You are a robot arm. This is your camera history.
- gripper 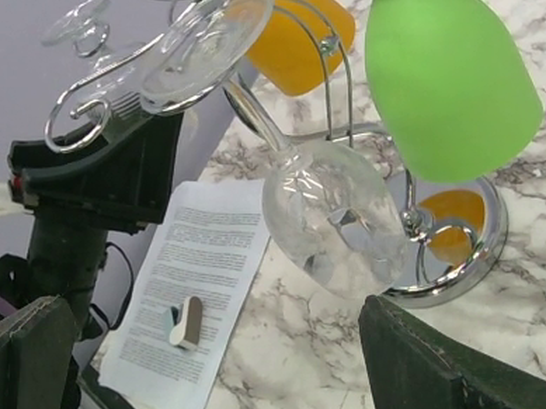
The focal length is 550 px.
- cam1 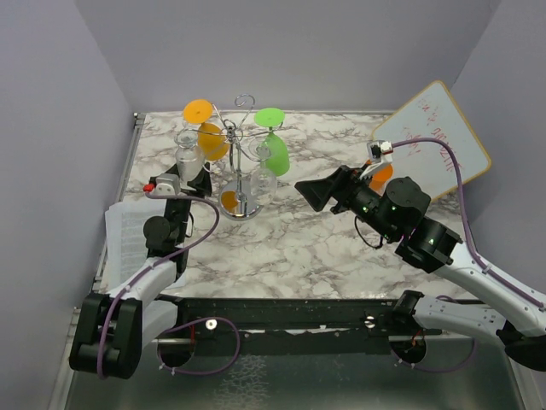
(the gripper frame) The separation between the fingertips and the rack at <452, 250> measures 0.384 metres.
